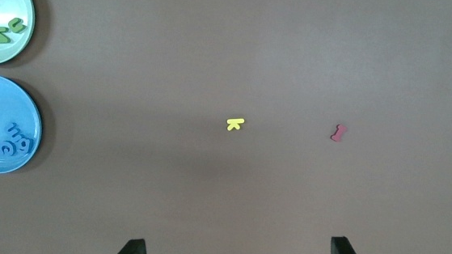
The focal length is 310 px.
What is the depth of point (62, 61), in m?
0.612
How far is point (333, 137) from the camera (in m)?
0.605
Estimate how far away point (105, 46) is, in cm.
60.5
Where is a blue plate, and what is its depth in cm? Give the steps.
Pixel: (20, 120)
Opposite edges: (21, 88), (21, 167)
Size in pixels = 167 - 88 = 79 px
Actual size ~ 15.6 cm
Depth = focal length * actual size / size in pixels = 310 * 15.6 / 79 = 61.2 cm
